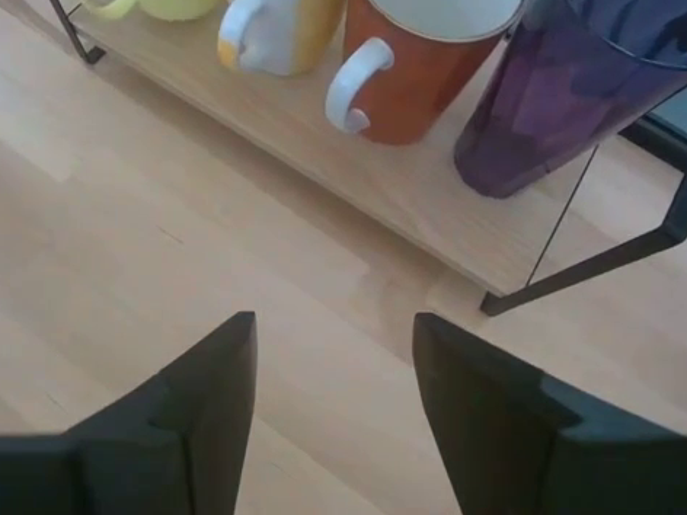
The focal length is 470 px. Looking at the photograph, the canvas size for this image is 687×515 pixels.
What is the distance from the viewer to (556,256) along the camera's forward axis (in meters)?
0.400

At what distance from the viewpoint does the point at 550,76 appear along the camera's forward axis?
24.8 cm

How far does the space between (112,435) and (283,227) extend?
1.060ft

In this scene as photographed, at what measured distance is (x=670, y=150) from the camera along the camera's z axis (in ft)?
1.435

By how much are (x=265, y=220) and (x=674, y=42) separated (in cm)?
27.1

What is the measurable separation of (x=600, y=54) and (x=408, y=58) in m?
0.091

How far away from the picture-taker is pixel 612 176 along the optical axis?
1.418 feet

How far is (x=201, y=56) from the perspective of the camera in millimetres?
358

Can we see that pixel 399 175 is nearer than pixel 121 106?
Yes

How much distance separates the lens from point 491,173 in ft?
1.095

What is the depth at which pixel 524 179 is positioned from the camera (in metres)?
0.329

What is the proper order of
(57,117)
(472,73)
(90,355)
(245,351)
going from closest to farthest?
1. (245,351)
2. (472,73)
3. (90,355)
4. (57,117)

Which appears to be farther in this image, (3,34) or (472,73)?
(3,34)

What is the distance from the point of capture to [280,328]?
0.347 m

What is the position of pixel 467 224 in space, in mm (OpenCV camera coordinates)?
(88, -24, 348)

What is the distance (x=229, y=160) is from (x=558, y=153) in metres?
0.241

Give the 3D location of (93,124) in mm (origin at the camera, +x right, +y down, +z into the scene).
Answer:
(-209, -112, 373)

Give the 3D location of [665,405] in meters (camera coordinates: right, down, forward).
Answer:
(0.241, 0.111, 0.375)

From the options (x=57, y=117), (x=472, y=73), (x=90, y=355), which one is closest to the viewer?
(x=472, y=73)

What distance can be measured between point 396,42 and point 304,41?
9.0 centimetres

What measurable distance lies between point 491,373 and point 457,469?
2.3 cm

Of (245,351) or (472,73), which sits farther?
(472,73)

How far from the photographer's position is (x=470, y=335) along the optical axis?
0.306 feet
